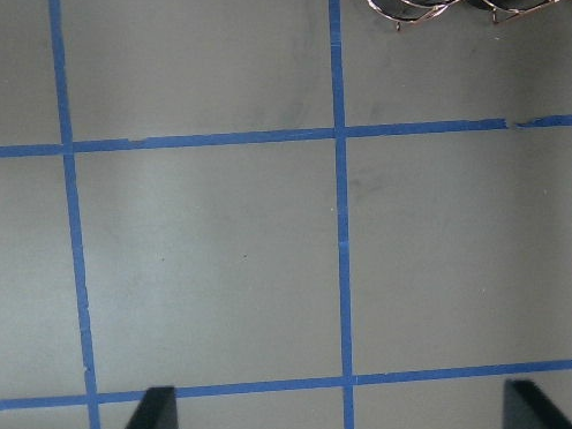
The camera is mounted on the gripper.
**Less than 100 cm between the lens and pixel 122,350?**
Yes.

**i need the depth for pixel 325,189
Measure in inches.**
The camera is 19 in from pixel 325,189.

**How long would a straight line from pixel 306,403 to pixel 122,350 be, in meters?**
approx 0.18 m

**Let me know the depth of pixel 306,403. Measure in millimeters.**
It's 530 mm away.

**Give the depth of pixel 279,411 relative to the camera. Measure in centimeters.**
Depth: 53 cm.

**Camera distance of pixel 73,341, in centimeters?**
I'd estimate 51 cm.

